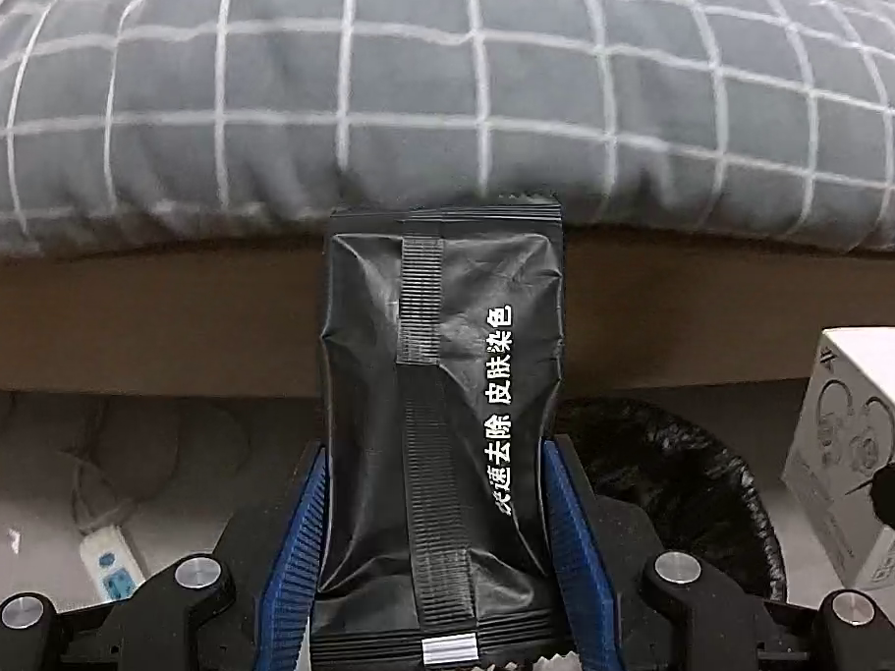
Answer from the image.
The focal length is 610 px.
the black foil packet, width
4.3 cm
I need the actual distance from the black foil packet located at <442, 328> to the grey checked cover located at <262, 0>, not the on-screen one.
16.0 cm
